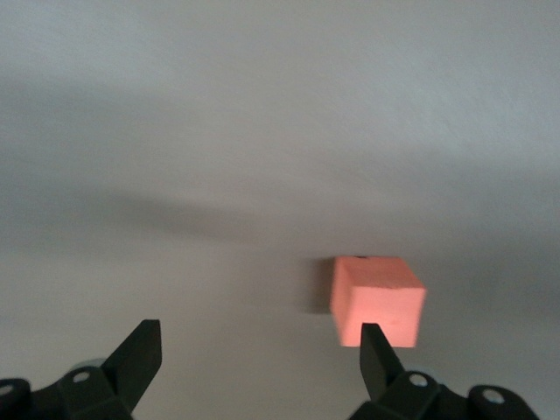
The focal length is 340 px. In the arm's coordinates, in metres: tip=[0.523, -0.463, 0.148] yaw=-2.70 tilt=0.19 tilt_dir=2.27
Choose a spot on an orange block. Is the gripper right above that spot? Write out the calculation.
Orange block: at (376, 289)
Going straight down, the gripper lands at: (262, 236)
Offset right in the image: about 0.085 m
Offset up in the image: about -0.023 m
Image right, in the arm's axes = (cos(yaw), sin(yaw)) = (cos(-2.70), sin(-2.70)) = (-0.904, -0.427)
Image up, in the arm's axes = (-sin(yaw), cos(yaw)) = (0.427, -0.904)
Move = offset right * image right + offset up * image up = 0.085 * (-0.904, -0.427) + (-0.023) * (0.427, -0.904) = (-0.087, -0.016) m
Goal = tip + move = (0.523, -0.463) + (-0.087, -0.016) = (0.436, -0.479) m
Distance to move = sqrt((-0.087)^2 + (-0.016)^2) = 0.088 m
Lined up (within 0.02 m)? 0.088 >= 0.02, so no
